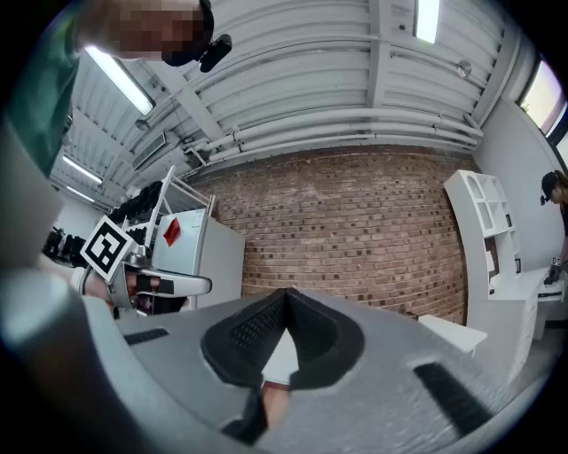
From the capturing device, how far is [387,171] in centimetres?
115.7

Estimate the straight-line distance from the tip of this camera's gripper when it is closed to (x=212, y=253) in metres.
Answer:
0.831

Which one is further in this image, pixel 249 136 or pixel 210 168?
pixel 210 168

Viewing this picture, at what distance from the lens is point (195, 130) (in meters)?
1.493

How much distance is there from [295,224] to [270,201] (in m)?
0.375

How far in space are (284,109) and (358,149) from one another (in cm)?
100.4

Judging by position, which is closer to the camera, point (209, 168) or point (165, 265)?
point (165, 265)

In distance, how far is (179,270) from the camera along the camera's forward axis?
0.631 m

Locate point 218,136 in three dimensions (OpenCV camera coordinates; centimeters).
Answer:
(-89.5, -114.9, 151.7)

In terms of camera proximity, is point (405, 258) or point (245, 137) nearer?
point (405, 258)

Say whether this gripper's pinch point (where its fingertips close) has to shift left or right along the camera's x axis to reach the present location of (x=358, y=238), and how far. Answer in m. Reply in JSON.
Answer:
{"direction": "right", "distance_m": 0.613}

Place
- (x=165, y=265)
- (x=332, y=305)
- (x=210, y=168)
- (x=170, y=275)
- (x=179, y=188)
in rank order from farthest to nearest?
1. (x=210, y=168)
2. (x=179, y=188)
3. (x=165, y=265)
4. (x=170, y=275)
5. (x=332, y=305)

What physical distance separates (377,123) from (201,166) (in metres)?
2.278

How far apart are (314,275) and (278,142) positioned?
1388mm

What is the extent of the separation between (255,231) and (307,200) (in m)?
0.594

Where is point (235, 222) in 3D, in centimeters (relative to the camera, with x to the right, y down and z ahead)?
(-53.7, 0.0, 139.9)

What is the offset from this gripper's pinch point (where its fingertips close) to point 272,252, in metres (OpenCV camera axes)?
(-0.104, 0.218, 1.074)

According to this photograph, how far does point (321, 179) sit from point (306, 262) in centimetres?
83.6

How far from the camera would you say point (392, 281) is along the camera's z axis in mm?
840

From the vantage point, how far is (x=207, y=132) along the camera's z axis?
4.502 feet

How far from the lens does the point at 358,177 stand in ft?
3.996

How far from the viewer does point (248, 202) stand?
1.443 metres

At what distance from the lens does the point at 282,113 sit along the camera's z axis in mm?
1381

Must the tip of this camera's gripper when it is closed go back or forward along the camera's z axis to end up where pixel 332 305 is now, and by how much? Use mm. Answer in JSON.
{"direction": "back", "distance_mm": 38}

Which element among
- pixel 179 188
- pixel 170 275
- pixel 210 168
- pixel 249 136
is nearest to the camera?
pixel 170 275

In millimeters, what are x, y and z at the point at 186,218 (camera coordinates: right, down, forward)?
(-627, -23, 742)

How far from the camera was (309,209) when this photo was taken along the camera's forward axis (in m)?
1.233
